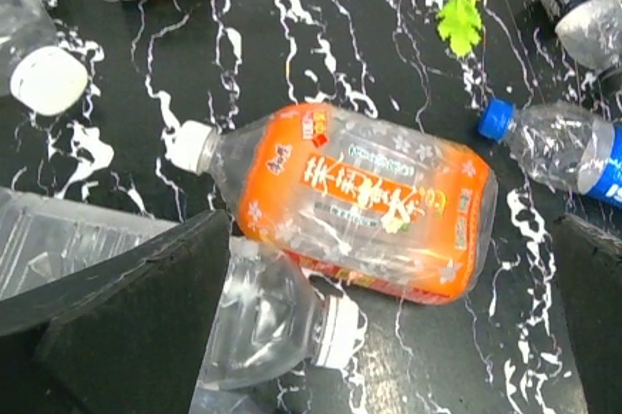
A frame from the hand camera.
(1) If the blue-labelled bottle at (565, 147) is towed to the right on screen, is it being pulled toward the orange bottle at (379, 204)?
Solution: no
(2) Which side edge, right or left, would the blue-labelled bottle at (565, 147) leave the frame through if it took the shortest horizontal path out?
Solution: right
